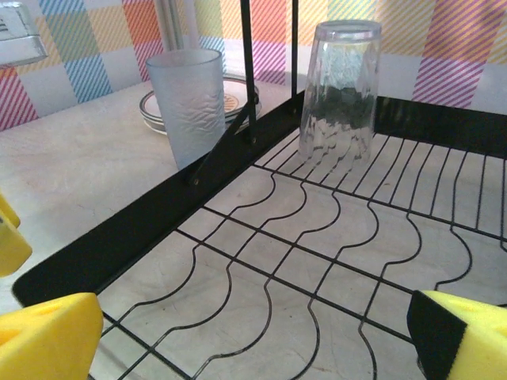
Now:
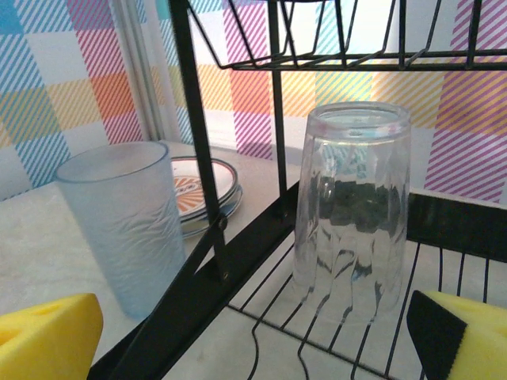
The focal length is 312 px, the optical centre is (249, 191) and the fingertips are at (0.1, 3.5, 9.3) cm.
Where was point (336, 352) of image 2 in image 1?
[323, 185]
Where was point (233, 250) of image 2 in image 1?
[260, 126]
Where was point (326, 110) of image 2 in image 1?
[329, 25]
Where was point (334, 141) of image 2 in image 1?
[332, 42]
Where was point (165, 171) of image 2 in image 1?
[216, 68]
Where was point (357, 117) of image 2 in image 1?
[348, 27]
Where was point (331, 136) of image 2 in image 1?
[330, 38]
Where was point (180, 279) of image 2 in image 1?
[226, 135]
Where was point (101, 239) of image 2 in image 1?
[176, 112]
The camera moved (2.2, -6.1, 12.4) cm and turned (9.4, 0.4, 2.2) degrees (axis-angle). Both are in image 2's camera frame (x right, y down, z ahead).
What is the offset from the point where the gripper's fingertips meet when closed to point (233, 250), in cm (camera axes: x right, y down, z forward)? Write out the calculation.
Same point in image 1: (260, 126)
Lens distortion: small
With the camera's turn undone = (260, 126) rotated by (-9.4, -0.4, -2.2) degrees = (256, 178)
Shift in y = 178 - 250 = -72 px
Pixels from centre = 178 - 191 = -13 px
Depth = (focal length * move down - pixels from centre * move ahead) / shift = (312 * (-6.1) - (-13) * 12.4) / (-72) = (-1903.2 - (-161.2)) / (-72) = -1742 / (-72) = 24.2 cm
Right of the camera = (x - centre x) * depth / focal length = (233 - 249) * 24.2 / 312 = -1.2 cm
Down from the camera = (y - centre y) * depth / focal length = (250 - 191) * 24.2 / 312 = 4.6 cm
Offset = (right, down, depth) - fingertips = (-1.2, 4.6, 24.2) - (0.1, 3.5, 9.3) = (-1.3, 1.1, 14.9) cm
Is that point where the fingertips would close? no
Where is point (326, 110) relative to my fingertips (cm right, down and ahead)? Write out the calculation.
Same point in image 1: (329, 25)
Lens distortion: small
With the camera's turn undone = (329, 25) rotated by (-9.4, -0.4, -2.2) degrees = (316, 83)
Shift in y = 83 - 110 = -27 px
Pixels from centre = 83 - 191 = -108 px
Depth = (focal length * move down - pixels from centre * move ahead) / shift = (312 * (-6.1) - (-108) * 12.4) / (-27) = (-1903.2 - (-1339.2)) / (-27) = -564 / (-27) = 20.9 cm
Right of the camera = (x - centre x) * depth / focal length = (326 - 249) * 20.9 / 312 = 5.2 cm
Down from the camera = (y - centre y) * depth / focal length = (110 - 191) * 20.9 / 312 = -5.4 cm
Offset = (right, down, depth) - fingertips = (5.2, -5.4, 20.9) - (0.1, 3.5, 9.3) = (5.1, -8.9, 11.6) cm
Is that point where the fingertips would close? no
